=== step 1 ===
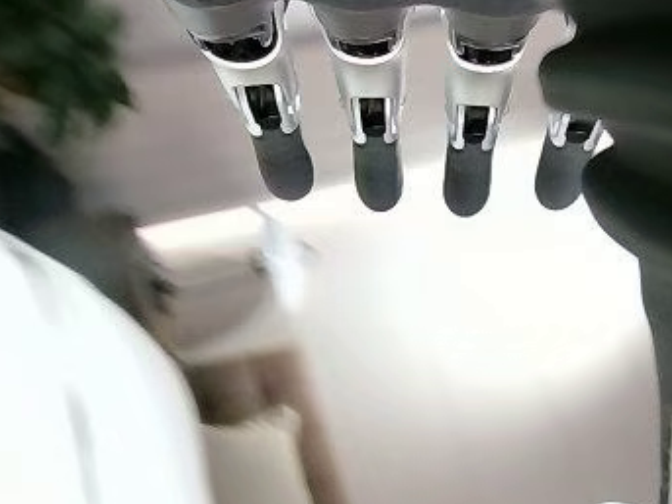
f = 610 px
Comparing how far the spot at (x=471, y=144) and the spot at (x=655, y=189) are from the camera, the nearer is the spot at (x=655, y=189).
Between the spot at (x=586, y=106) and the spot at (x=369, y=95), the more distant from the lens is the spot at (x=369, y=95).
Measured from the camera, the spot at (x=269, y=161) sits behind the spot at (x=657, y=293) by 4.9in.
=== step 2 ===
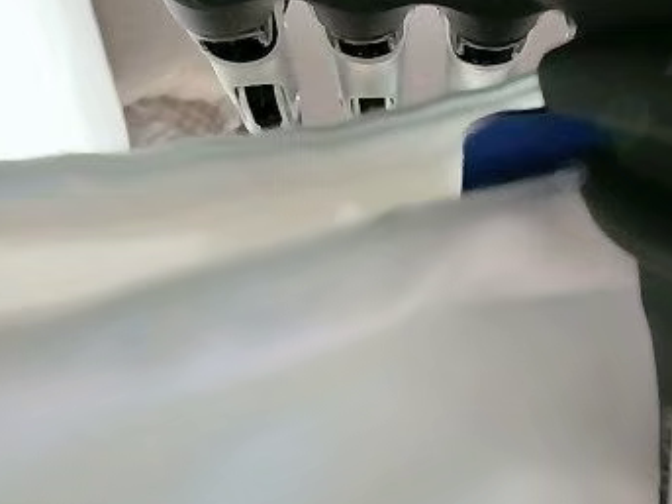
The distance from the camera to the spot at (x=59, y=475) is 5.4in.
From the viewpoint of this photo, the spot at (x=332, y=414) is 5.5in away.
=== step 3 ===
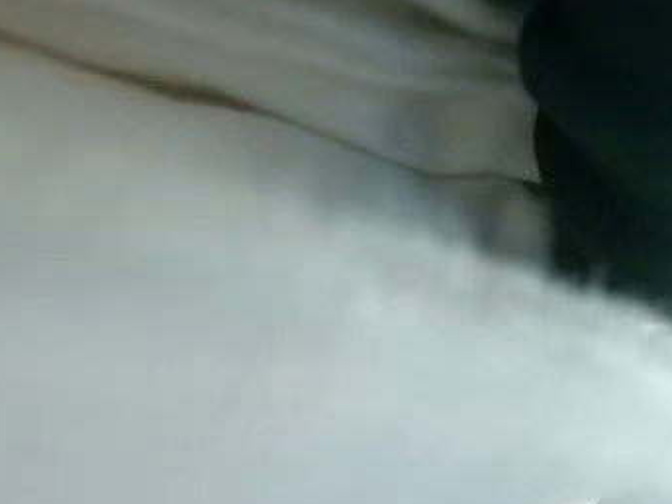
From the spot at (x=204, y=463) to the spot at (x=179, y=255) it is 1.5in.
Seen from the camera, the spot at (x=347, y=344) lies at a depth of 4.7in.
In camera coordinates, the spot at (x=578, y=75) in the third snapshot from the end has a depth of 2.8in.
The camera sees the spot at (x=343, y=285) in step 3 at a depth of 4.7in.
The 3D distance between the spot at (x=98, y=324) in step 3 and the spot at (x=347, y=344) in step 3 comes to 1.7in.
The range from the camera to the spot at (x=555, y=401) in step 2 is 5.2in.
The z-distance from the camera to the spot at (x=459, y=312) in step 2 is 5.6in.
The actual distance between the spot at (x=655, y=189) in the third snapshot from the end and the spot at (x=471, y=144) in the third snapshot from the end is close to 4.5in.
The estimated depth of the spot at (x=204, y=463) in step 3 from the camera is 4.3in.
